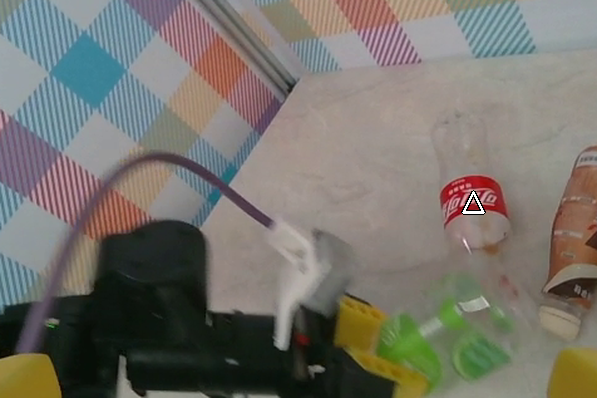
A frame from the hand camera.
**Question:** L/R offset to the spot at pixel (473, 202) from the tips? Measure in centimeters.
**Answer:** Right 16.9cm

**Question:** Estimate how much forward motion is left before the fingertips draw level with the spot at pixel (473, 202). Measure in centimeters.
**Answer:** 35.3cm

